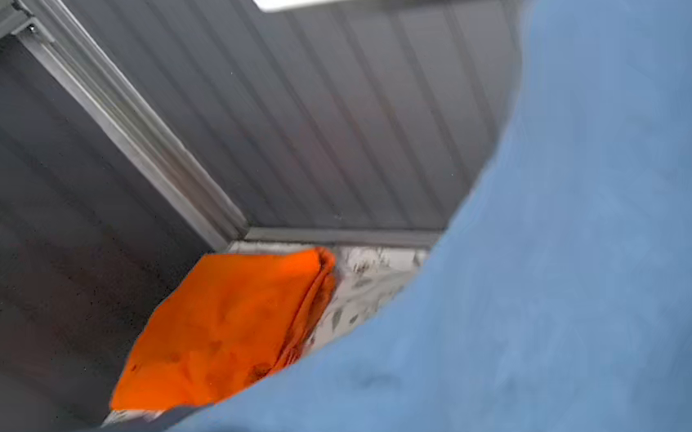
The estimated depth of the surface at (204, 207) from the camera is 89.7 cm.
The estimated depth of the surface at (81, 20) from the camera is 73.7 cm.
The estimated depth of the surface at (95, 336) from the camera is 80.7 cm.
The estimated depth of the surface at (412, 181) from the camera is 66.9 cm.
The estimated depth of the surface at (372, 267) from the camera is 70.2 cm.
